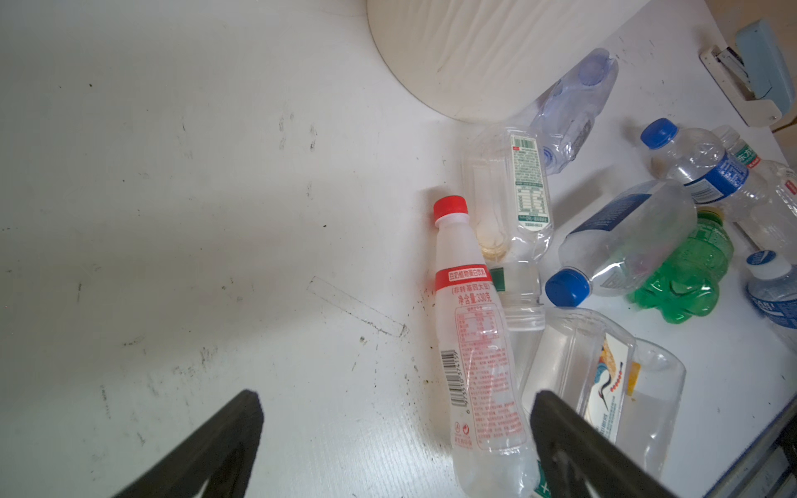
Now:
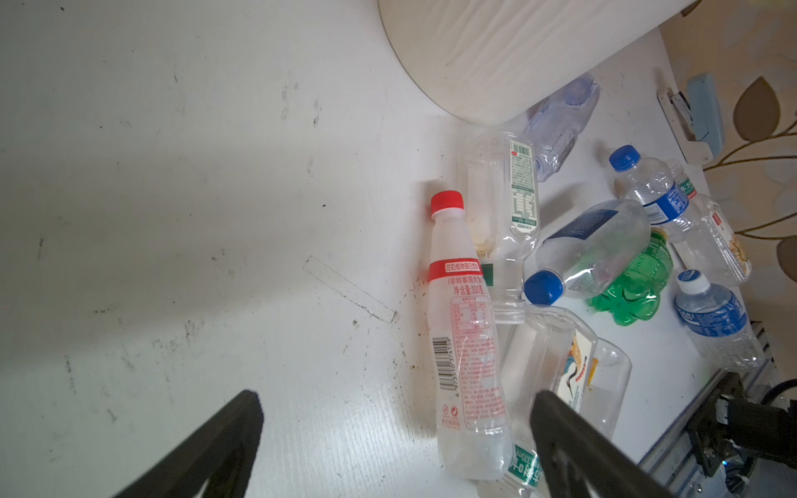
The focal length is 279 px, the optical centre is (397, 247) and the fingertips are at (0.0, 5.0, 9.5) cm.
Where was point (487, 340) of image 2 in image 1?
[497, 351]
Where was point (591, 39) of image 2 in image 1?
[585, 14]
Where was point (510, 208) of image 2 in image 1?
[516, 206]
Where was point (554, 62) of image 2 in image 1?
[549, 46]
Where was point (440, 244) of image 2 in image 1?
[444, 252]
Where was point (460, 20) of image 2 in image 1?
[442, 24]
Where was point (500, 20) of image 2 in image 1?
[482, 16]
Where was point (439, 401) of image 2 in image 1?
[452, 418]
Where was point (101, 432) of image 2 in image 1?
[132, 454]
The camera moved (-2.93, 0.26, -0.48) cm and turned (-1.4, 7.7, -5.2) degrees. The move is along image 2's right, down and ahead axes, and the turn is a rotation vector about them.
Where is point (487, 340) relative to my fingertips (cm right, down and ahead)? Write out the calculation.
Match in image 1: (497, 351)
Lens distortion: small
Corrected for the turn = (497, 351) rotated by (1.4, -7.7, 5.2) degrees = (447, 346)
Disparity in x = 447 - 487 = -40 px
Pixels from centre = 447 - 397 = 50 px
Depth = (focal length * move right - pixels from centre * move ahead) / disparity = (279 * (-2.93) - 50 * (-0.48)) / (-40) = (-817.47 - (-24)) / (-40) = -793.47 / (-40) = 19.8 cm
Right of the camera ≈ 6.4 cm
Down from the camera ≈ 6.2 cm
From the fingertips = (right, down, depth) - fingertips = (6.4, 6.2, 19.8) - (0.0, 5.0, 9.5) = (6.4, 1.2, 10.3) cm
Between the fingers? no
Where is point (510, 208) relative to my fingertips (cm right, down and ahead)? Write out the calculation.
Match in image 1: (516, 206)
Lens distortion: small
Corrected for the turn = (516, 206) rotated by (1.4, -7.7, 5.2) degrees = (478, 210)
Disparity in x = 478 - 510 = -32 px
Pixels from centre = 478 - 397 = 81 px
Depth = (focal length * move right - pixels from centre * move ahead) / disparity = (279 * (-2.93) - 81 * (-0.48)) / (-32) = (-817.47 - (-38.88)) / (-32) = -778.59 / (-32) = 24.3 cm
Right of the camera = (x - centre x) * depth / focal length = (510 - 397) * 24.3 / 279 = 9.8 cm
Down from the camera = (y - centre y) * depth / focal length = (208 - 247) * 24.3 / 279 = -3.4 cm
From the fingertips = (right, down, depth) - fingertips = (9.8, -3.4, 24.3) - (0.0, 5.0, 9.5) = (9.8, -8.4, 14.8) cm
Between the fingers? no
